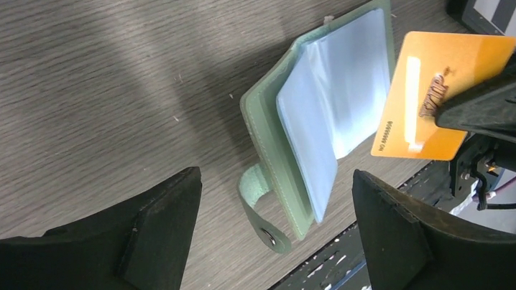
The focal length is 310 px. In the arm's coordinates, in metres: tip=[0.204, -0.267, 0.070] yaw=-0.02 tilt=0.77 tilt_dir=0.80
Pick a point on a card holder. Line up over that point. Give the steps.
Card holder: at (275, 175)
Going straight down, the gripper lands at: (258, 164)
Offset right in the picture ≈ 0.008 m
Offset up in the picture ≈ -0.007 m
Picture right, in the arm's axes = (cos(yaw), sin(yaw)) = (cos(-0.02), sin(-0.02)) = (1.000, -0.020)
Picture up, in the arm's axes = (-sin(yaw), cos(yaw)) = (0.020, 1.000)
Move = offset right × picture right + offset up × picture up = 0.008 × (1.000, -0.020) + (-0.007) × (0.020, 1.000) = (0.008, -0.007) m
Goal = tip + move = (0.204, -0.267) + (0.008, -0.007) = (0.212, -0.274) m
Distance to move = √(0.008² + (-0.007)²) = 0.011 m
Lined up to begin with (within 0.02 m)? 0.011 < 0.02, so yes
